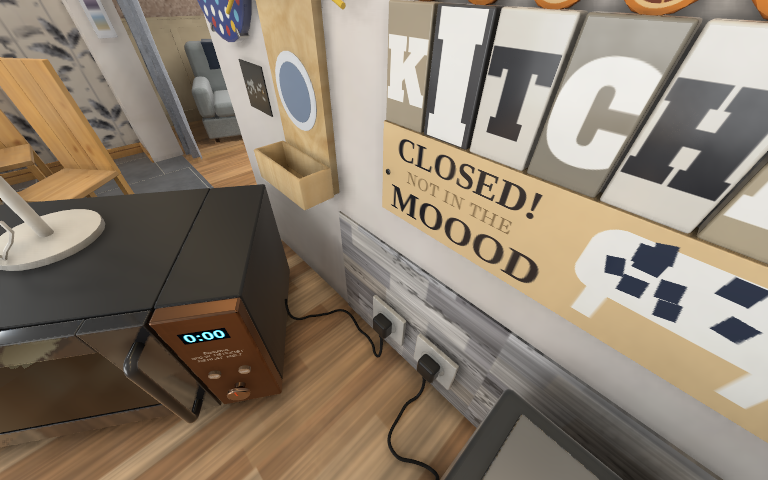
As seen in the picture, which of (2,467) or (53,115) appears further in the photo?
(53,115)

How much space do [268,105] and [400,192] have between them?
14.27 inches

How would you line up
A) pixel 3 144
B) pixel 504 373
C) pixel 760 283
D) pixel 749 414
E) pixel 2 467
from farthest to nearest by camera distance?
1. pixel 3 144
2. pixel 2 467
3. pixel 504 373
4. pixel 749 414
5. pixel 760 283

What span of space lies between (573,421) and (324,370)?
441mm

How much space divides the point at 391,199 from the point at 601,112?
0.776 ft

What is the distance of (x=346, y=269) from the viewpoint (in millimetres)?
634

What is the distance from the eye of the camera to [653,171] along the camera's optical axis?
0.589 ft

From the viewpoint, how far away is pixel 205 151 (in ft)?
11.232

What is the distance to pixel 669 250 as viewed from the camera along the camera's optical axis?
19.0 cm

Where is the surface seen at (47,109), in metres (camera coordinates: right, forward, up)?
(-2.157, 1.847, 0.836)

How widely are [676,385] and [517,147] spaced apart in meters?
0.225

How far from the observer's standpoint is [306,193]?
17.78 inches

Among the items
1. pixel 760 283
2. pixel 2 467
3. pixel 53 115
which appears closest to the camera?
pixel 760 283

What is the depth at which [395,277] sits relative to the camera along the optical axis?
495 millimetres

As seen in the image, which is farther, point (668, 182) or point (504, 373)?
point (504, 373)

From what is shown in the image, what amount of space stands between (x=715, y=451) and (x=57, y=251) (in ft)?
2.676

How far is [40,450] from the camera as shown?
0.494 meters

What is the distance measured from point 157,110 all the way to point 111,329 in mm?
3630

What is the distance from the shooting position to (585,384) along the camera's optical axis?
31.0 centimetres

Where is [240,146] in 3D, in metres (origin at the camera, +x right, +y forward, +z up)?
(-1.765, 3.545, 1.150)

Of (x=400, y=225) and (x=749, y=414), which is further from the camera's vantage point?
(x=400, y=225)

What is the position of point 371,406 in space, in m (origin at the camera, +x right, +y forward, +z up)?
(-0.024, 0.554, -0.320)

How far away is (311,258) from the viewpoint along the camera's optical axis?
0.786m
